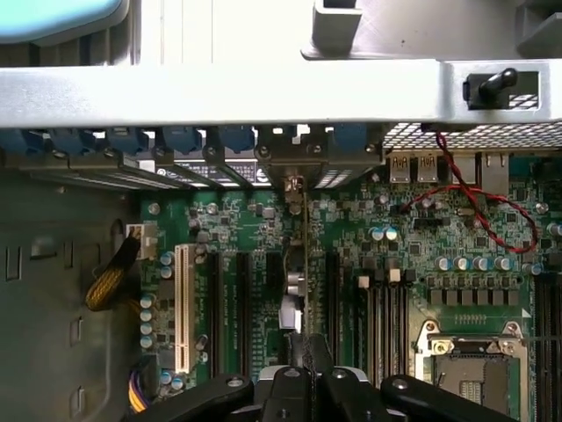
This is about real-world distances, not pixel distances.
Can you estimate how far point 82,162 is from point 450,257?
=> About 9.0 inches.
I want the depth gap: how far behind point 82,162 is point 294,24?
=> About 5.0 inches.
What's the range from the camera to point 225,72?
=> About 3.6 inches.
